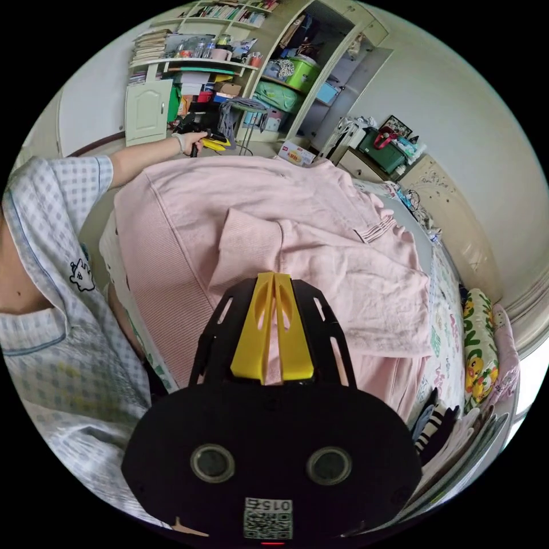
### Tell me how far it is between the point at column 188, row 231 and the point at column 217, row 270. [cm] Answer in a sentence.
The distance separating the point at column 188, row 231 and the point at column 217, row 270 is roughly 7.4cm.

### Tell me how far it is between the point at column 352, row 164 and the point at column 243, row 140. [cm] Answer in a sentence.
The distance separating the point at column 352, row 164 and the point at column 243, row 140 is roughly 130.0cm.

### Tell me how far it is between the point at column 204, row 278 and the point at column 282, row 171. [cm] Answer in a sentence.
The distance separating the point at column 204, row 278 and the point at column 282, row 171 is roughly 33.3cm.

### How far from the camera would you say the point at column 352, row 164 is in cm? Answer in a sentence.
The distance from the camera to the point at column 352, row 164 comes out to 145.2cm.

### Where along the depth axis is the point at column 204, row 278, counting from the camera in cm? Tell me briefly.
The point at column 204, row 278 sits 17.2cm from the camera.

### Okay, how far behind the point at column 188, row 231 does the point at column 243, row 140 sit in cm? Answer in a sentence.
How much farther the point at column 243, row 140 is than the point at column 188, row 231 from the camera: 130.8cm.

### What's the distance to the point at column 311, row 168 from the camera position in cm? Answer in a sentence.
The z-distance from the camera to the point at column 311, row 168 is 46.7cm.

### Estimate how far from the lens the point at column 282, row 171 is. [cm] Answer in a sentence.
From the look of it, the point at column 282, row 171 is 35.1cm from the camera.

